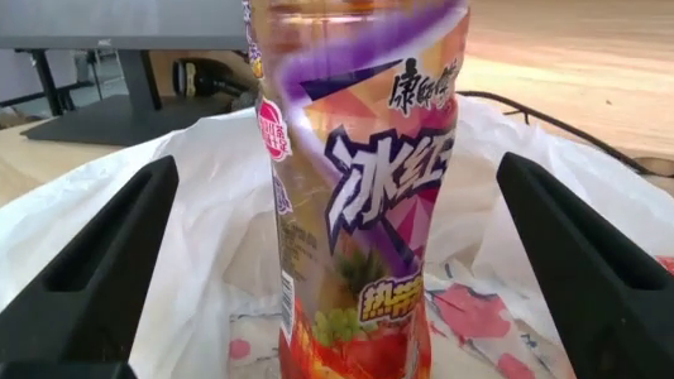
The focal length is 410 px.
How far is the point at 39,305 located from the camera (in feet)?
0.22

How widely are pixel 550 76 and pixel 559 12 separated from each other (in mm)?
57

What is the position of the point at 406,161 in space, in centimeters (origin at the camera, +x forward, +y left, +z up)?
(10.4, -1.7, 0.7)

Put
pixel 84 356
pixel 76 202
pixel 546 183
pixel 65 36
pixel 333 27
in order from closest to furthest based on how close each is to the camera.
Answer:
pixel 84 356 < pixel 333 27 < pixel 546 183 < pixel 76 202 < pixel 65 36

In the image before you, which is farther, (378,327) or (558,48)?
(558,48)

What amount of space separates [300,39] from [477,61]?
1.282 ft

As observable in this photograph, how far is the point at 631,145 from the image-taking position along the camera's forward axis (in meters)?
0.39

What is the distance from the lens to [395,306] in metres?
0.12

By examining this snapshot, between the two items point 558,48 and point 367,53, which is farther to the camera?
point 558,48

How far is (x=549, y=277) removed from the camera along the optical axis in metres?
0.10

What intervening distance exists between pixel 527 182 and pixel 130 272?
101mm

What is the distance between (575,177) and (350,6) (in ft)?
0.49

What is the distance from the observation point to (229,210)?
0.800 feet

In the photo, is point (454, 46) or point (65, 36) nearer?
point (454, 46)

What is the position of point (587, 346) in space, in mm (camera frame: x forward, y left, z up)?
(87, -50, -32)

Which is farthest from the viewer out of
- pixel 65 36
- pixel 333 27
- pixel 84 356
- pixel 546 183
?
pixel 65 36

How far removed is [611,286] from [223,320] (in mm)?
176

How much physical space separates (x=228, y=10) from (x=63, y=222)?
0.33 meters

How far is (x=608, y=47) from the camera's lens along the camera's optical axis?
1.222 feet

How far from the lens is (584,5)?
1.211 feet

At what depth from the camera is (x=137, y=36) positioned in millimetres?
471

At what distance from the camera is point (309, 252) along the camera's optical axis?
0.12m

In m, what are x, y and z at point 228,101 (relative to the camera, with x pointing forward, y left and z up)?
(0.595, 0.158, 0.127)
